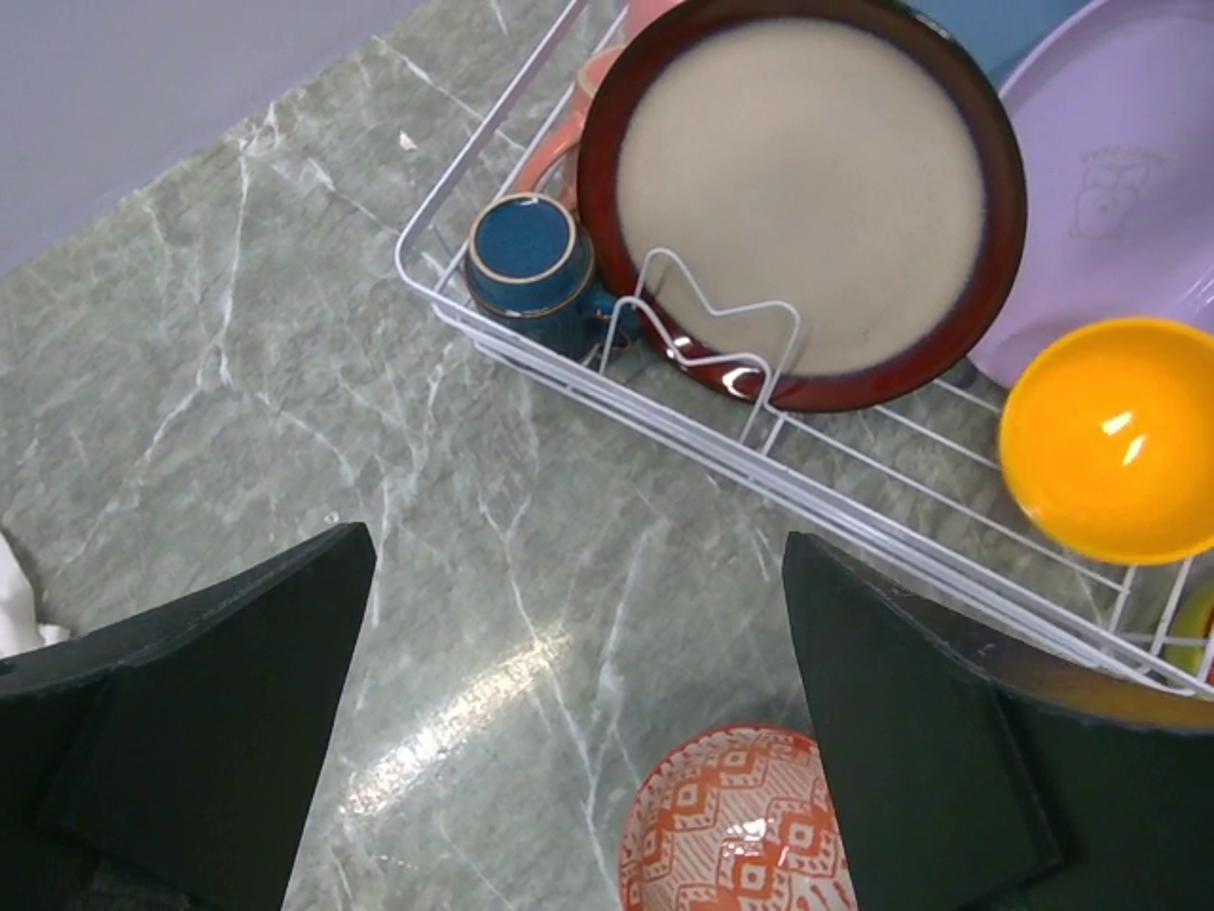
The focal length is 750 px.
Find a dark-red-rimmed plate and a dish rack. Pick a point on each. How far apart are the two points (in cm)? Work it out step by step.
Dark-red-rimmed plate: pixel (820, 152), depth ≈ 31.3 cm
Dish rack: pixel (896, 479), depth ≈ 41.4 cm
Offset across the image ≈ 15.8 cm
Depth offset = 41.4 − 31.3 = 10.1 cm
Straight-line distance = √(offset across the image² + depth offset²) = √(15.8² + 10.1²) = 18.8 cm
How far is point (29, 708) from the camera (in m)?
0.06
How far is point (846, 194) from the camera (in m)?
0.32
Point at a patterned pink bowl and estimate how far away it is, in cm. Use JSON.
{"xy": [731, 826], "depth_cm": 36.0}
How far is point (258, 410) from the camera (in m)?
0.44
